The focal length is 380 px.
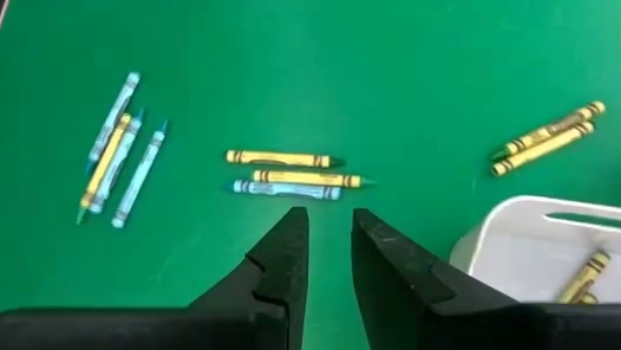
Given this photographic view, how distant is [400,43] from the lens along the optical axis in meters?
0.309

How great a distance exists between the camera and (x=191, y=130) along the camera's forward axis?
302 mm

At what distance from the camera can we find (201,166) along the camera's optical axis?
293 millimetres

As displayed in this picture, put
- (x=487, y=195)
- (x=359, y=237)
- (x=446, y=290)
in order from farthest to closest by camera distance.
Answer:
1. (x=487, y=195)
2. (x=359, y=237)
3. (x=446, y=290)

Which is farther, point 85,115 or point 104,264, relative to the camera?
point 85,115

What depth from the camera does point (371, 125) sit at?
0.292 m

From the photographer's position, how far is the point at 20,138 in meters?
0.310

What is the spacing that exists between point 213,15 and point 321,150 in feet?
0.515

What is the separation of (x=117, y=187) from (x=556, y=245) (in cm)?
31.6

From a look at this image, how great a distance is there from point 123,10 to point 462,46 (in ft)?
0.970

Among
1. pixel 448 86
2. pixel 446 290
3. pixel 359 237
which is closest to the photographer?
pixel 446 290

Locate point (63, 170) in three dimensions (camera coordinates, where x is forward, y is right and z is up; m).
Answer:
(0.300, -0.199, 0.003)

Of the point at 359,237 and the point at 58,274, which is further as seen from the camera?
the point at 58,274

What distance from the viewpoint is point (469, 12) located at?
31.2cm

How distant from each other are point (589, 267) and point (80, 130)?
1.257 ft

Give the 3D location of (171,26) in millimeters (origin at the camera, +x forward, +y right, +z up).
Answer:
(328, -122, 130)

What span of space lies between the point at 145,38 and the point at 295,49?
133 millimetres

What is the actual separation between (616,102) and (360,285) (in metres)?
0.296

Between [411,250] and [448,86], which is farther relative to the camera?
[448,86]

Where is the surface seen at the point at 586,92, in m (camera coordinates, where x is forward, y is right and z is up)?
(0.288, 0.206, 0.061)

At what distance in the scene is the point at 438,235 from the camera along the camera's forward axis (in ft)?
0.882

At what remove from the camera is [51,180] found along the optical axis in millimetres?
299

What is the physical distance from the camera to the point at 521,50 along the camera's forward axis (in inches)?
11.80
